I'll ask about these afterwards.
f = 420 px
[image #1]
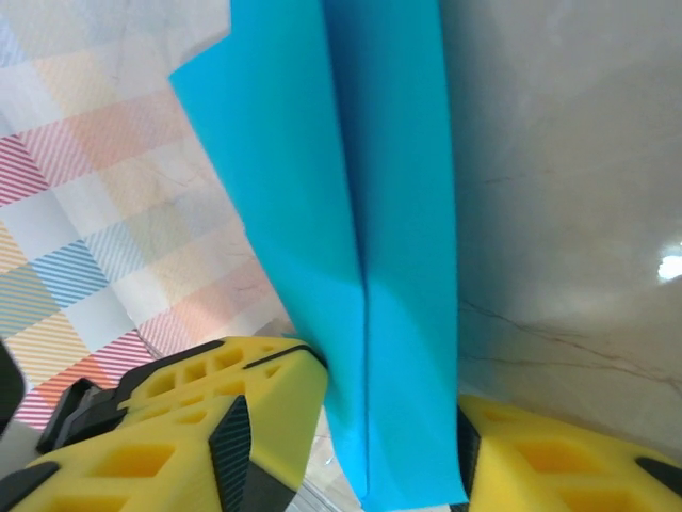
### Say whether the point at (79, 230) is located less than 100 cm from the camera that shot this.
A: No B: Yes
B

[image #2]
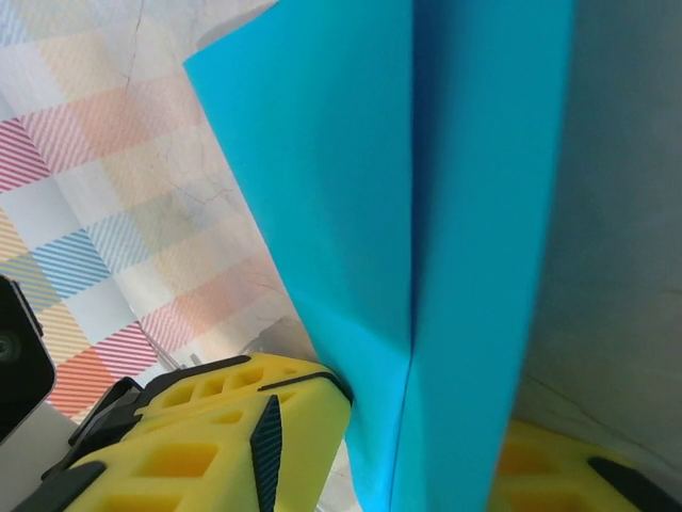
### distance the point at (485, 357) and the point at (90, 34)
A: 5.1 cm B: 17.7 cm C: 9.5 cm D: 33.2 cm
B

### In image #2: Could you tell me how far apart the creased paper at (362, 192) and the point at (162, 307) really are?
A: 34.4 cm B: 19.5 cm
A

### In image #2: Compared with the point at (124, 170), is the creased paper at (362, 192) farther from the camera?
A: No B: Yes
A

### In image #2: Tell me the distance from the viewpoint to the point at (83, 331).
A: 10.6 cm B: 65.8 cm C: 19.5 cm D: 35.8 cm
B

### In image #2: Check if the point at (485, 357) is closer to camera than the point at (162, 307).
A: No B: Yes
B

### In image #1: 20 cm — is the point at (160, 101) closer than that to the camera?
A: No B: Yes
B

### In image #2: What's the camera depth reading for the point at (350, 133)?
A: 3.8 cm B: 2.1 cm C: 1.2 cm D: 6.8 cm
D

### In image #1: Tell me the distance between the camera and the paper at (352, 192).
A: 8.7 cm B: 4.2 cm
A

